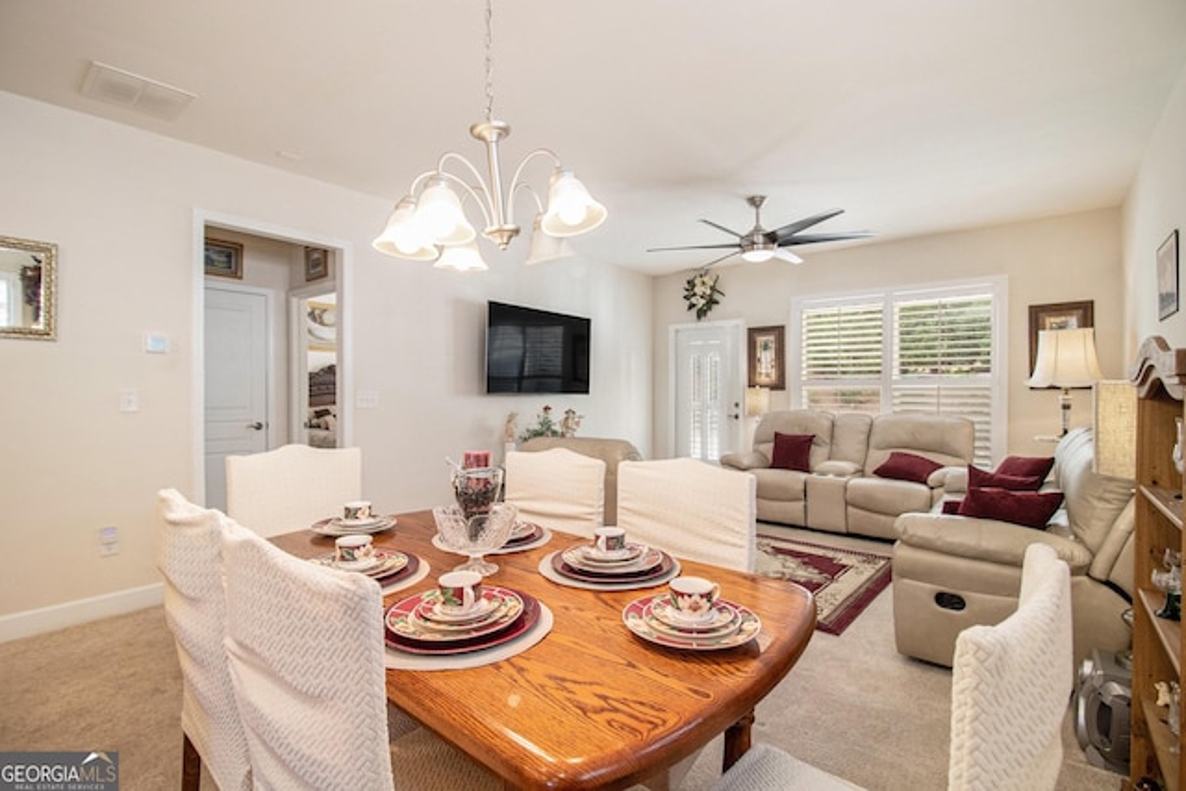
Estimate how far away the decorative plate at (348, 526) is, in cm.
176.1
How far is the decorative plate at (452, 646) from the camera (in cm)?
98.7
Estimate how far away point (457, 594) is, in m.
1.058
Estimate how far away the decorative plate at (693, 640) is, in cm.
100.6
